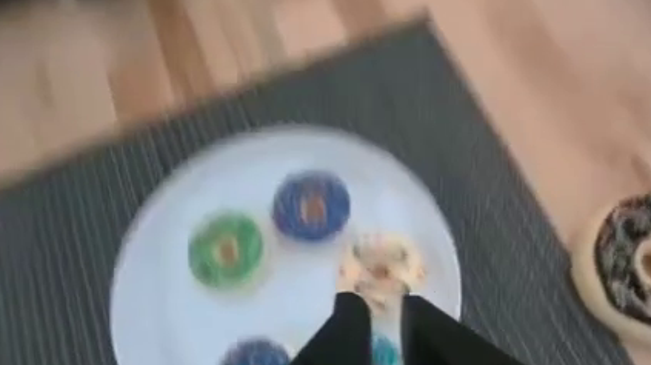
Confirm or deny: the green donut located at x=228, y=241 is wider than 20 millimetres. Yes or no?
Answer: Yes.
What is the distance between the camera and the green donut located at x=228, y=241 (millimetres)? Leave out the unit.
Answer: 291
